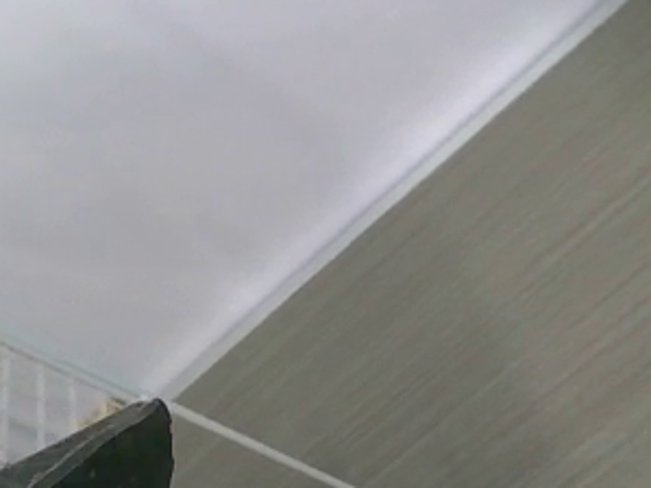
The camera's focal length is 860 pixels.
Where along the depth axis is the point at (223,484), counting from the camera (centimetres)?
About 65 centimetres from the camera.

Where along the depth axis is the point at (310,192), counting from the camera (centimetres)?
About 70 centimetres from the camera.

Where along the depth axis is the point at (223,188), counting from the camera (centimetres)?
About 68 centimetres from the camera.

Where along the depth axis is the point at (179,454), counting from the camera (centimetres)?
About 70 centimetres from the camera.

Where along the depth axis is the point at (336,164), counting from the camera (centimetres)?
About 69 centimetres from the camera.

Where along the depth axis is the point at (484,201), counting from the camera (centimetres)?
About 61 centimetres from the camera.

